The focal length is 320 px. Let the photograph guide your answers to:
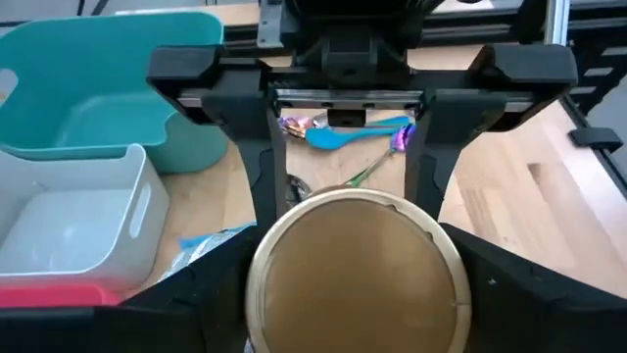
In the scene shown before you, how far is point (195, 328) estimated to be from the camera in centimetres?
5.9

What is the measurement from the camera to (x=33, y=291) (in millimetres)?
269

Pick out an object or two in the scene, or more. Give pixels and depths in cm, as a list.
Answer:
- gold cap (355, 265): 8.3 cm

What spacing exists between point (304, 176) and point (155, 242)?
183 millimetres

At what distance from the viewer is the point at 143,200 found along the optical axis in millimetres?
316

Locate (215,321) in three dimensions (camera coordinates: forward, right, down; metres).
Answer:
(0.067, -0.021, 0.030)

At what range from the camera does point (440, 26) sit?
1.750ft

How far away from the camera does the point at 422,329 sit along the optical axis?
81 mm

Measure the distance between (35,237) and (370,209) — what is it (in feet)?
1.435

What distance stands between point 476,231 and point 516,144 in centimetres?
14.9

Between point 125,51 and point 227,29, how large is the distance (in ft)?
0.588

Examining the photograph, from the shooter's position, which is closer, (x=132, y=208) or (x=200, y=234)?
(x=132, y=208)

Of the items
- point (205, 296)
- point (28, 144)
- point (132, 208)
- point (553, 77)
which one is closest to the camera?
point (205, 296)

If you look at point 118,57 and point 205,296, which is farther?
point 118,57

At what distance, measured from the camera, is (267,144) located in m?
0.139

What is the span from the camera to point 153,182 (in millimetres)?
337

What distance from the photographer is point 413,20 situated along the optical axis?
0.132 metres

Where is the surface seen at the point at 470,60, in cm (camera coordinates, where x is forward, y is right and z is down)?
(50.7, 24.9, -19.2)
